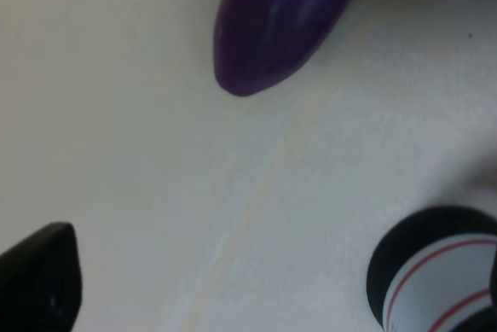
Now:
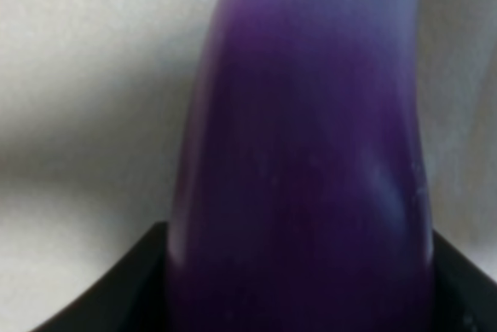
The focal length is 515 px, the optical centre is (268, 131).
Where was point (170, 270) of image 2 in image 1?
on the gripper
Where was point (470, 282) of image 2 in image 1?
on the gripper
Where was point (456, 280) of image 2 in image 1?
on the gripper
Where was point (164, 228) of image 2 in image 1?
on the gripper
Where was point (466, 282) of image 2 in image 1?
on the gripper
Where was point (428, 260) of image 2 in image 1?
on the gripper
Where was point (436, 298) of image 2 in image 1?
on the gripper
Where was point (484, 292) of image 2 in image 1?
on the gripper
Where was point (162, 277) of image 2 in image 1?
on the gripper
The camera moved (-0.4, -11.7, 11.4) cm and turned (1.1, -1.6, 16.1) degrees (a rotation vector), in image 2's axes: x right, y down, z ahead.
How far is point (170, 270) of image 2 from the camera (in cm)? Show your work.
In image 1: it moves with the camera, so can't triangulate
Depth ~ 9.7 cm
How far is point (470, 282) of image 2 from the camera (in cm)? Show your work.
In image 1: it moves with the camera, so can't triangulate
Depth ~ 9.2 cm
